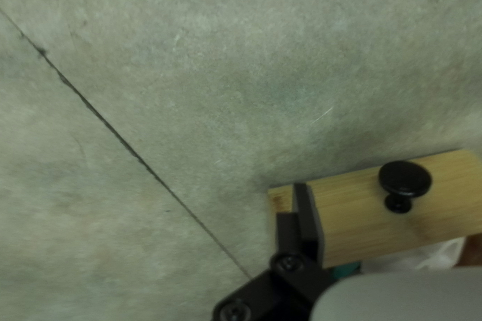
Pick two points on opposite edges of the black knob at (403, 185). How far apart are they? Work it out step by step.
Physical size ≈ 2.9 cm
Opposite edges: (386, 190), (431, 178)
Size in the image = sqrt((431 - 386)^2 + (190 - 178)^2) = 47 px
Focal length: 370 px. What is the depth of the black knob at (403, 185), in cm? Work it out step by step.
Distance = focal length * physical size / size in the image = 370 * 2.9 / 47 = 22.8 cm
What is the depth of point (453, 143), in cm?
27.4
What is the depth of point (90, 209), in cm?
24.0
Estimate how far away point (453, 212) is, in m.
0.227
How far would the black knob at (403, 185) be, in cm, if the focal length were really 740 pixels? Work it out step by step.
Distance = focal length * physical size / size in the image = 740 * 2.9 / 47 = 45.7 cm
